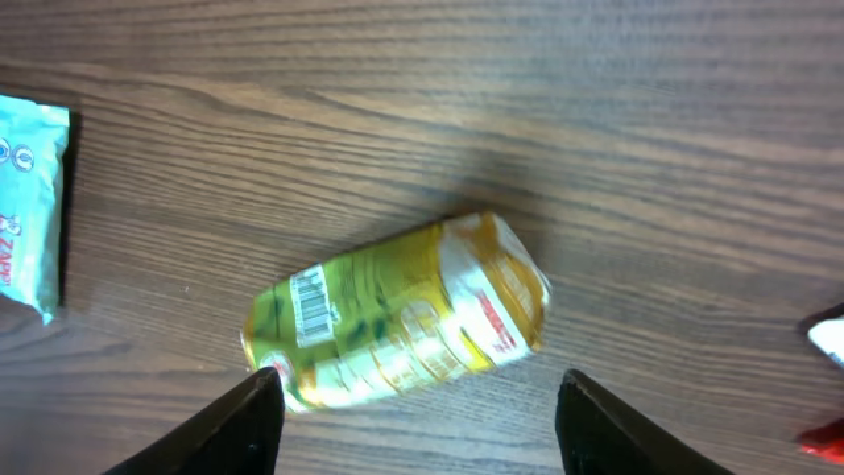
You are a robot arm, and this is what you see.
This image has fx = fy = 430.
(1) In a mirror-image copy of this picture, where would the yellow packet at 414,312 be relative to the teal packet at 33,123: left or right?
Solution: Left.
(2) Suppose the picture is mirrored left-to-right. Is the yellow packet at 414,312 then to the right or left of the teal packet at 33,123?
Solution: Left.
